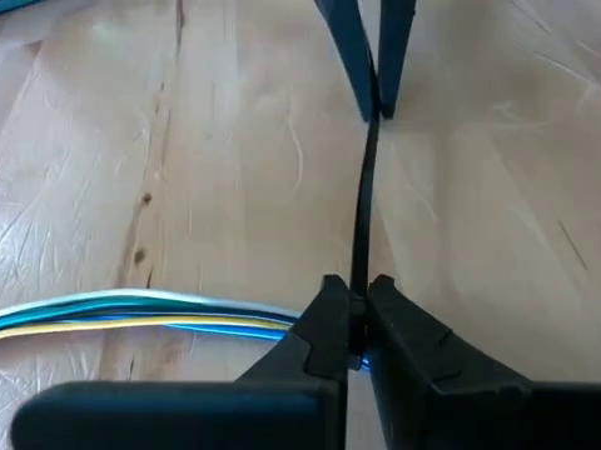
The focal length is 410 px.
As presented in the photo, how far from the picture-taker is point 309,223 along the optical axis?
11.0 centimetres

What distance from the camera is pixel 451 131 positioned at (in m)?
0.115

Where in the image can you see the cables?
[163,309]

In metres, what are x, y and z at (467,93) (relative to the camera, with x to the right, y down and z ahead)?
(0.051, -0.040, 0.122)

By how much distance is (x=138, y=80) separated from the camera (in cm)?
16.4

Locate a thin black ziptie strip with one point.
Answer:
(366, 188)

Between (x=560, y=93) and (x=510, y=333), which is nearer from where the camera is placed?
(x=510, y=333)

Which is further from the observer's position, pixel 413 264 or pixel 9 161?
pixel 9 161

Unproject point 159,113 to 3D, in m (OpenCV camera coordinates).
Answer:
(-0.051, -0.041, 0.150)

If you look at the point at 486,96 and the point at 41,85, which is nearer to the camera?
the point at 486,96

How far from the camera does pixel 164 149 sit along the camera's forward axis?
14.0 centimetres

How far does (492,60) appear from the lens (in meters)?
0.126

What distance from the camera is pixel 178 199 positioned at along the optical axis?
0.414 ft

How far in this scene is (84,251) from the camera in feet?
0.407

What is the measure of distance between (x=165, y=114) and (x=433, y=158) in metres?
0.096

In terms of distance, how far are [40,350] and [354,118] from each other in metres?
0.111

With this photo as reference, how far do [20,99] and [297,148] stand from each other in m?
0.131

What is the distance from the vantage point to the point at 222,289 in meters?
0.106

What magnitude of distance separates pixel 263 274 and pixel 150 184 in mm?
54
